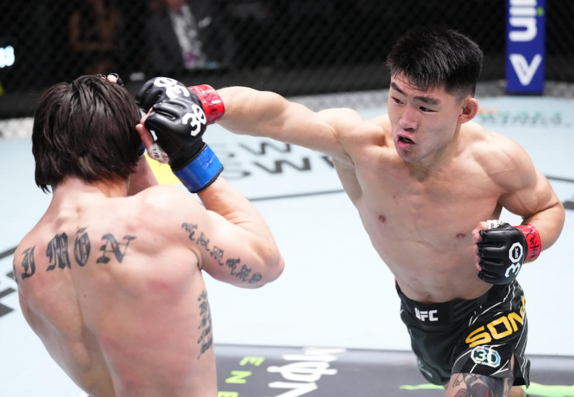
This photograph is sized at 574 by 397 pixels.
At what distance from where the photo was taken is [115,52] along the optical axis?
255 inches

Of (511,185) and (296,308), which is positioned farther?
(296,308)

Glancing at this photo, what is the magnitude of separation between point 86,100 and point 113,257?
286 mm

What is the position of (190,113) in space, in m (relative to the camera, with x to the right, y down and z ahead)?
(-0.19, -0.16, 1.28)

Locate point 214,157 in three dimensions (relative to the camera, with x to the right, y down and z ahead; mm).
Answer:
(-147, -83, 1334)

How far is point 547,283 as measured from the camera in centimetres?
287

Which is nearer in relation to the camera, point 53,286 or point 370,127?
point 53,286

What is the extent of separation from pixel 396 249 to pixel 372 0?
19.3ft

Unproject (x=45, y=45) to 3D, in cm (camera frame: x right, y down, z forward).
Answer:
(-232, -147, 635)

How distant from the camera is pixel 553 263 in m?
3.04

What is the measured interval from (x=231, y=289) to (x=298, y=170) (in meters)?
1.66

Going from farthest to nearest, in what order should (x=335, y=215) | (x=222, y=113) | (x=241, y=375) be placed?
(x=335, y=215) > (x=241, y=375) > (x=222, y=113)

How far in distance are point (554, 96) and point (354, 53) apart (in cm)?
224

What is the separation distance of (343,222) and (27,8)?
4.31 m

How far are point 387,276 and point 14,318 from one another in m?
1.61

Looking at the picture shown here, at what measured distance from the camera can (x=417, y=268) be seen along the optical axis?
188cm

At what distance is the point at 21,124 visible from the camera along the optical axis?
240 inches

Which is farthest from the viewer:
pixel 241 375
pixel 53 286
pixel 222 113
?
pixel 241 375

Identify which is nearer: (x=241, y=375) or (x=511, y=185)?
(x=511, y=185)

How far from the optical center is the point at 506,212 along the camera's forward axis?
11.7 feet

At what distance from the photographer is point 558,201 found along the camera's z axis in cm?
187

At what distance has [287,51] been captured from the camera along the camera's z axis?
729 centimetres

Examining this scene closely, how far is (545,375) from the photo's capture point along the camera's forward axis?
2.18 meters
